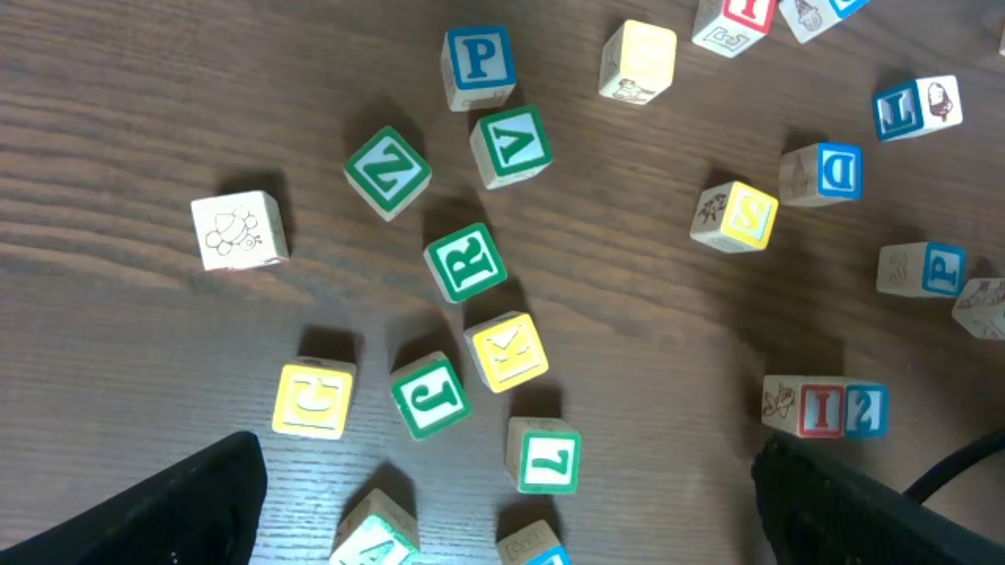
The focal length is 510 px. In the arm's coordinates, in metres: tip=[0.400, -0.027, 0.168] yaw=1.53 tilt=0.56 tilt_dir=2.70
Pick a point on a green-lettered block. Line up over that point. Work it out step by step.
Green-lettered block: at (431, 399)
Going straight down, the gripper lands at: (429, 371)
Offset right in the picture ≈ 0.001 m
Offset up in the picture ≈ -0.013 m
Picture right, in the arm's axes = (cos(yaw), sin(yaw)) = (cos(1.53), sin(1.53)) = (0.041, 0.999)
Picture up, in the arm's axes = (-sin(yaw), cos(yaw)) = (-0.999, 0.041)
Move = offset right * picture right + offset up * picture up = 0.001 * (0.041, 0.999) + (-0.013) * (-0.999, 0.041) = (0.013, 0.000) m
Goal = tip + move = (0.400, -0.027) + (0.013, 0.000) = (0.413, -0.027) m
Length of the move = sqrt(0.013^2 + 0.000^2) = 0.013 m
Lined up already (within 0.02 m)? 0.013 < 0.02, so yes
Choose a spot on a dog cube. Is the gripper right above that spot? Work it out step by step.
Dog cube: at (476, 57)
Going straight down, the gripper lands at: (429, 371)
Offset right in the picture ≈ 0.020 m
Offset up in the picture ≈ 0.149 m
Picture right, in the arm's axes = (cos(yaw), sin(yaw)) = (cos(1.53), sin(1.53)) = (0.041, 0.999)
Picture up, in the arm's axes = (-sin(yaw), cos(yaw)) = (-0.999, 0.041)
Move = offset right * picture right + offset up * picture up = 0.020 * (0.041, 0.999) + 0.149 * (-0.999, 0.041) = (-0.148, 0.026) m
Goal = tip + move = (0.400, -0.027) + (-0.148, 0.026) = (0.252, -0.001) m
Length of the move = sqrt((-0.148)^2 + 0.026^2) = 0.150 m
Lined up (within 0.02 m)? 0.150 >= 0.02, so no
